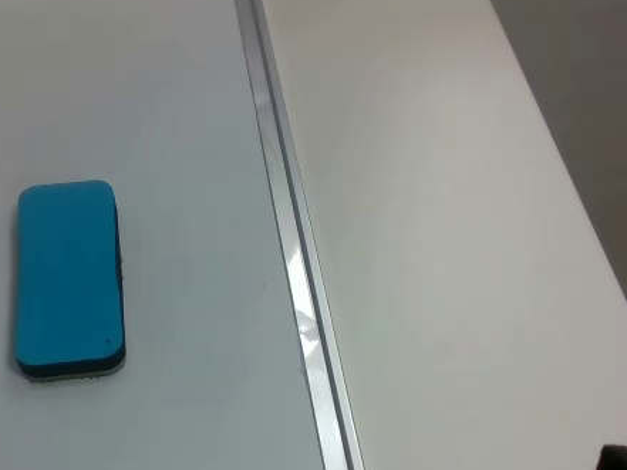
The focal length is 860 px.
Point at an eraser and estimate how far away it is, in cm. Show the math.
Pixel: (67, 277)
Opposite edges: (14, 283), (121, 277)
Size in the image = sqrt((121 - 14)^2 + (283 - 277)^2) = 107 px
Real size ≈ 5.2 cm
Distance = focal length * real size / size in the image = 860 * 5.2 / 107 = 41.8 cm
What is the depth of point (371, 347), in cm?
42.1
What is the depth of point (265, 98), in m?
0.53
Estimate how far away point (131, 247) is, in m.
0.46
